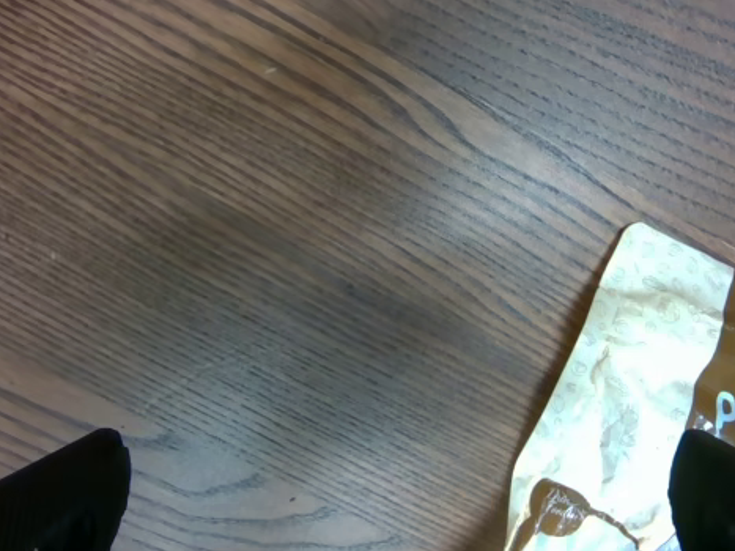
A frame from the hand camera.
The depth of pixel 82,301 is 7.7in.
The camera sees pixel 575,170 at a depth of 7.0in.
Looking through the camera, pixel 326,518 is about 8.2in away.
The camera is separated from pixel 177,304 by 7.6in.
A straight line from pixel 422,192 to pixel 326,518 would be 5.4in long.
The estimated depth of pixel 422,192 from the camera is 7.1in.
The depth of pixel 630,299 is 7.2in.
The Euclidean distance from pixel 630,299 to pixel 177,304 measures 6.6in.
